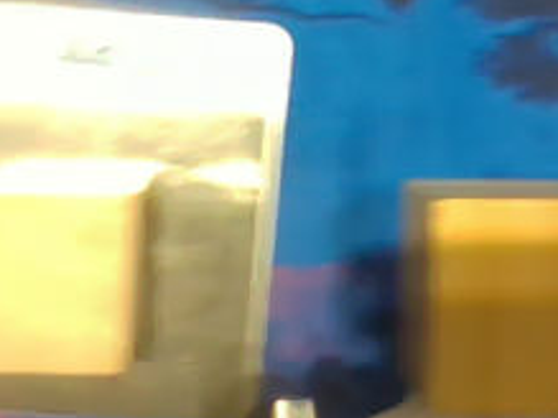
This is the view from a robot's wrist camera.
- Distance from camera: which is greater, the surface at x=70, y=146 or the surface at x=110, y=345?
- the surface at x=70, y=146
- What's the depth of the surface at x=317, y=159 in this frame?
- Close to 0.371 m.
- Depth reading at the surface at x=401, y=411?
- Estimated at 0.382 m.
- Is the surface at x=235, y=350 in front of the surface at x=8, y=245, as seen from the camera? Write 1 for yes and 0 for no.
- 0
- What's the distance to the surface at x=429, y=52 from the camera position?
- The depth is 0.369 m.
